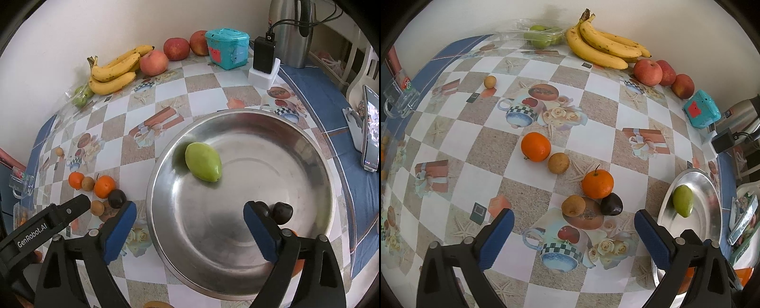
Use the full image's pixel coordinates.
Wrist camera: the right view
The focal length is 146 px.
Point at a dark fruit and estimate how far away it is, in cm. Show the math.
Pixel: (611, 204)
Opposite edges: (601, 212), (621, 199)
Apparent span = √((621 − 601)² + (212 − 199)²) = 24 px
Real span ≈ 2.8 cm
Distance = focal length × real span / apparent span = 146 × 2.8 / 24 = 17.0 cm
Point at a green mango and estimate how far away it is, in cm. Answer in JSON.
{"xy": [682, 200], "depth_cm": 16.9}
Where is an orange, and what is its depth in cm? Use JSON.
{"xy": [597, 184], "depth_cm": 15.3}
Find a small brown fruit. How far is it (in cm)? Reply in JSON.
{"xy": [489, 82], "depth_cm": 19.1}
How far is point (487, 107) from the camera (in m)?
0.19
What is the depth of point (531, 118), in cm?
19.8
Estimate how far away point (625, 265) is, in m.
0.15
